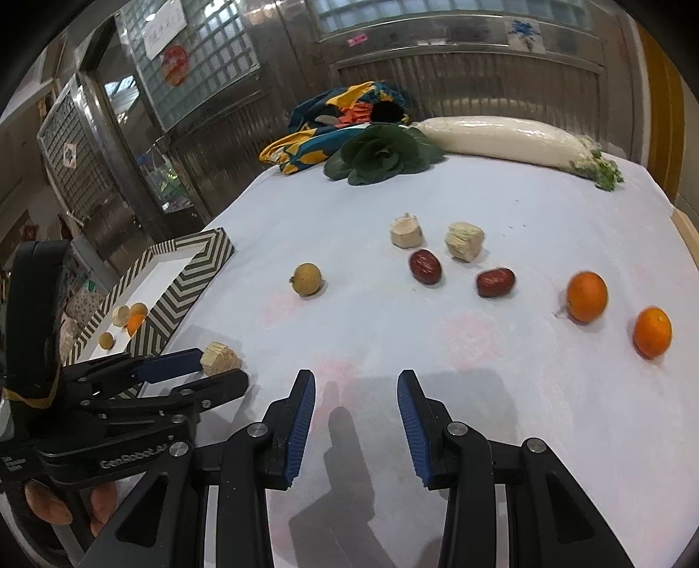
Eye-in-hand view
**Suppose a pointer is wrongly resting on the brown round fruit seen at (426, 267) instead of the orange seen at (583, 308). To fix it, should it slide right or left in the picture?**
Right.

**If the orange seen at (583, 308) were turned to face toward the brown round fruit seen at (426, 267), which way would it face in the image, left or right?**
Left.

